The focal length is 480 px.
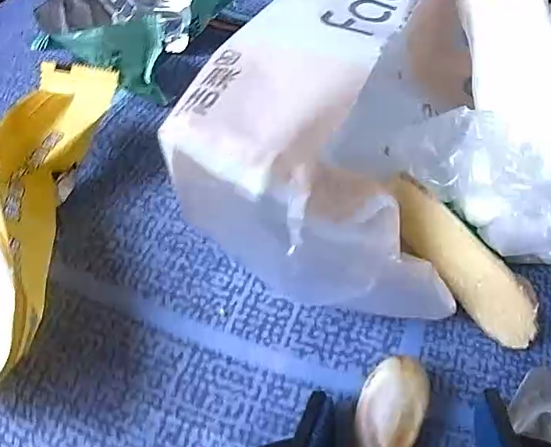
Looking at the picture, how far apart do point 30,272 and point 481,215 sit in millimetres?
133

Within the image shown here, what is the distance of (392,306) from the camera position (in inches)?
5.25

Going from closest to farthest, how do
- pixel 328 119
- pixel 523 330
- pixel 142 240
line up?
pixel 328 119 → pixel 523 330 → pixel 142 240

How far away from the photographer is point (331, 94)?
0.107 m

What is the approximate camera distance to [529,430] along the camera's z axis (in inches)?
4.62

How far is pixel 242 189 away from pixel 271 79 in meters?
0.029

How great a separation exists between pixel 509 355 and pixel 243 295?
0.087 metres

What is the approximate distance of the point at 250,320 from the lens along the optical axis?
14.1 cm

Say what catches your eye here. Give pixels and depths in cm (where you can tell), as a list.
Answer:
- torn white tissue pack (291,115): 10.5 cm
- yellow wrapper (10,231): 11.7 cm
- pale yellow strip (471,271): 13.2 cm
- clear plastic bag (508,185)
- small tan shell-like scrap (392,419): 11.1 cm
- green wrapper (149,13): 18.6 cm

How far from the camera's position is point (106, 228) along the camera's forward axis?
15.8cm

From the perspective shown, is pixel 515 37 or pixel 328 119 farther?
pixel 515 37

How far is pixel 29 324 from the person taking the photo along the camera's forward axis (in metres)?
0.117

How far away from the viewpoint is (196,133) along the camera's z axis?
0.104 metres

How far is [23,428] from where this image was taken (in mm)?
116

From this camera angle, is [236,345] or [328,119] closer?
[328,119]

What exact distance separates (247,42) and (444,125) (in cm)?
6.6

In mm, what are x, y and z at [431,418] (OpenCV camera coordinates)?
(43, 56, 124)

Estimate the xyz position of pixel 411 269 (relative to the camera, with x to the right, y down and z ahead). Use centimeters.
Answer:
(3.8, 1.3, 12.8)
